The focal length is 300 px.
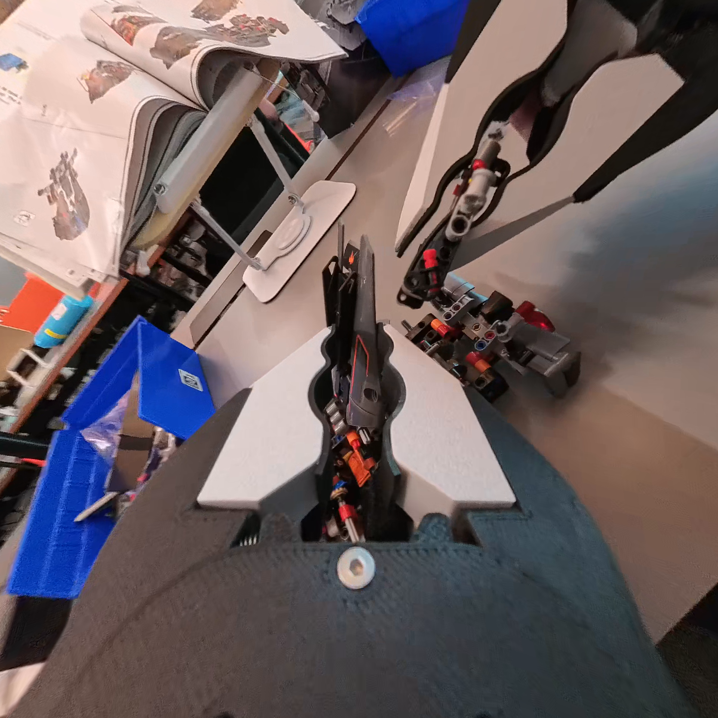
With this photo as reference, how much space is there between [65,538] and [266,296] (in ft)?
1.227

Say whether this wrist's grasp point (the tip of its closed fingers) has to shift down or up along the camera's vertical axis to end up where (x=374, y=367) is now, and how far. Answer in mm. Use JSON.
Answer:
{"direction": "down", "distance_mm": 19}

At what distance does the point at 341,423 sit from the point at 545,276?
175mm

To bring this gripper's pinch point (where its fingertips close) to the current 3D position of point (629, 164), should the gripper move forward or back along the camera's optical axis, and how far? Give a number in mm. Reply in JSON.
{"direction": "back", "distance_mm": 42}

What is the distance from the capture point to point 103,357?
1639 mm

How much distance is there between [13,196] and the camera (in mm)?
319

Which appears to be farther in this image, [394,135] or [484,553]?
[394,135]

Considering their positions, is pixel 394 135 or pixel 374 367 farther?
pixel 394 135

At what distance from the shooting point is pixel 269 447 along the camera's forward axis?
0.075m

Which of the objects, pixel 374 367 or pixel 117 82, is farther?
pixel 117 82

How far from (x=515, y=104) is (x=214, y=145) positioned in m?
0.357

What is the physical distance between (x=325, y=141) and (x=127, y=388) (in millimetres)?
606

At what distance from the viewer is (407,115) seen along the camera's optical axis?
453 mm

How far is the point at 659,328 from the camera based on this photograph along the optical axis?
16.1 cm

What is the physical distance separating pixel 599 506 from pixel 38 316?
2472mm

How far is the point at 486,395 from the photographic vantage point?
186 mm

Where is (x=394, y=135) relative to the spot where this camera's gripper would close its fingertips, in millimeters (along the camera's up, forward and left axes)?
(318, 297, -53)

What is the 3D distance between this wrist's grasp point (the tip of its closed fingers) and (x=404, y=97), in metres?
0.513

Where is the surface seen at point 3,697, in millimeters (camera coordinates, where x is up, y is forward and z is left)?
(-391, 348, 410)

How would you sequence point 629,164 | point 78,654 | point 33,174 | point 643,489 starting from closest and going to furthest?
point 78,654 < point 629,164 < point 643,489 < point 33,174

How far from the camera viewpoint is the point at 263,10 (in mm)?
394

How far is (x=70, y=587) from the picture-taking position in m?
0.308

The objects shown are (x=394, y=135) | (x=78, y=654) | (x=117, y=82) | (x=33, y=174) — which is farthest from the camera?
(x=394, y=135)

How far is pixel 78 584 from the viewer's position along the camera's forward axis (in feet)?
1.020

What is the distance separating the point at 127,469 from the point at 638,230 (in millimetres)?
571

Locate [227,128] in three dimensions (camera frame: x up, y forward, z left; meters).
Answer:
(0.275, 0.359, 0.157)

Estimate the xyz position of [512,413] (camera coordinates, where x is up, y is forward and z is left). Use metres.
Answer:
(-0.034, 0.186, -0.095)
